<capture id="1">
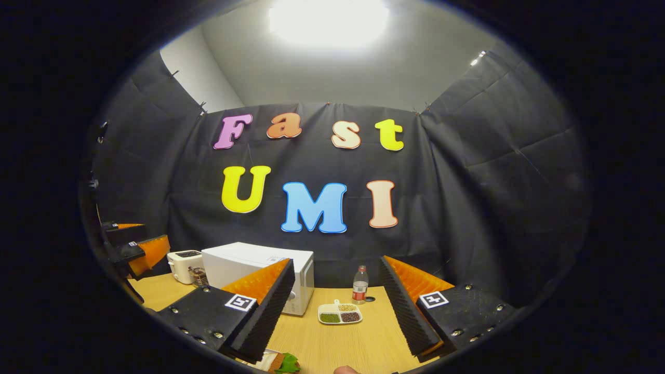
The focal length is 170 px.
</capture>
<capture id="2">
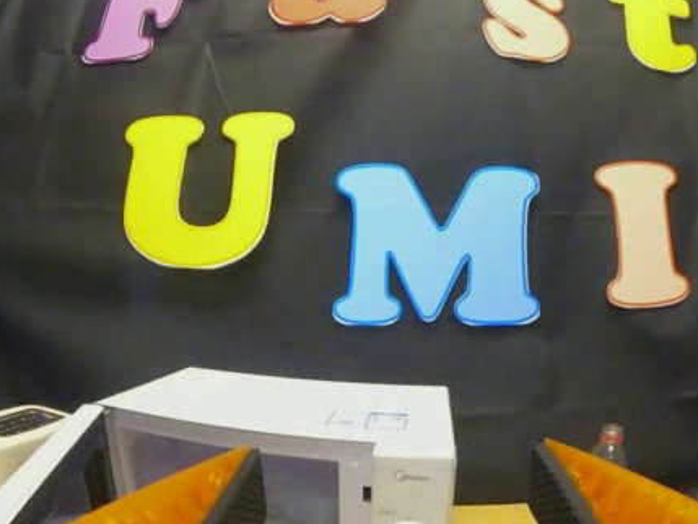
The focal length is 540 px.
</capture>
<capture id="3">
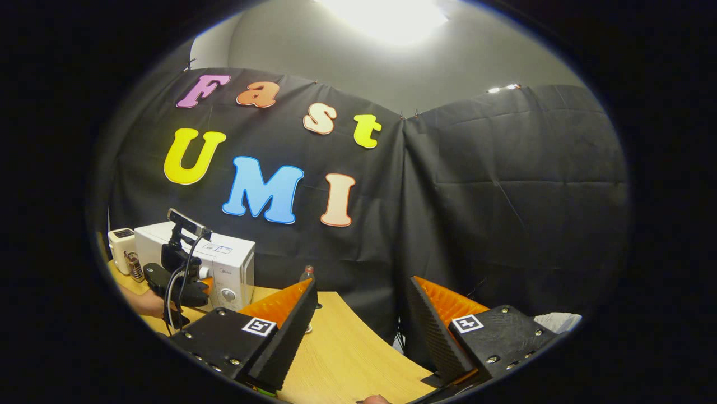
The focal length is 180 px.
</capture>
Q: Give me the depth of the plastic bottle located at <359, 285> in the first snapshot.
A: 552 millimeters.
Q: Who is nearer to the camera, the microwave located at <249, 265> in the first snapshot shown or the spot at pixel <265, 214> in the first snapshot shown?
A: The microwave located at <249, 265> in the first snapshot shown.
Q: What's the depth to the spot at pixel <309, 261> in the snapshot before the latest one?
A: 848 millimeters.
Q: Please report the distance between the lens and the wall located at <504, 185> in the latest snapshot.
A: 536 millimeters.
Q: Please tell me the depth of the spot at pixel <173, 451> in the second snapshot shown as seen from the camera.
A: 561 millimeters.
